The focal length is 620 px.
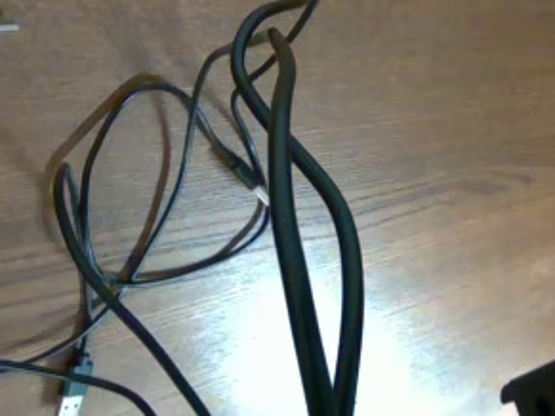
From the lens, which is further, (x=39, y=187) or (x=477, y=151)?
(x=477, y=151)

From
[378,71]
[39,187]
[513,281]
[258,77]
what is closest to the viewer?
[39,187]

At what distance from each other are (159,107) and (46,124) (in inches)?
2.12

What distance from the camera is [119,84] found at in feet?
1.020

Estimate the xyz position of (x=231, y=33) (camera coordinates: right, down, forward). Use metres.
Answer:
(-0.022, -0.091, 0.335)

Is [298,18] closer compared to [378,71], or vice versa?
[298,18]

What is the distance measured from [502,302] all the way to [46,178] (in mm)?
380

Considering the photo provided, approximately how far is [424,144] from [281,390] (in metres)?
0.193

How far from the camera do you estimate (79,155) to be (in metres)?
0.308

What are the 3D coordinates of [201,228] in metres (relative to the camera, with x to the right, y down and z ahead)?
(-0.041, 0.012, 0.350)

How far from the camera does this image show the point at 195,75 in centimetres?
33.0

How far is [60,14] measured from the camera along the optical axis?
292 mm

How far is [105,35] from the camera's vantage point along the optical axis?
0.303 metres

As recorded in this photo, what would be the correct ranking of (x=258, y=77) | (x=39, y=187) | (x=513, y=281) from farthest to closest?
(x=513, y=281)
(x=258, y=77)
(x=39, y=187)

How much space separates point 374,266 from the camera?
42.5cm

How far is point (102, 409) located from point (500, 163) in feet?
1.092

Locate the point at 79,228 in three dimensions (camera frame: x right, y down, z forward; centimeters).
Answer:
(-9.5, 1.0, 31.5)

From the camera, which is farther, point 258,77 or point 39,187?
point 258,77

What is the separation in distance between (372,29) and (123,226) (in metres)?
0.189

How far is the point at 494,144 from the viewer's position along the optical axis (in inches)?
18.30

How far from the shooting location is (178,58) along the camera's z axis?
1.060 feet

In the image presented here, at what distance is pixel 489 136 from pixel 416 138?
7.6 centimetres

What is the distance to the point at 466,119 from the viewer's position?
0.442m
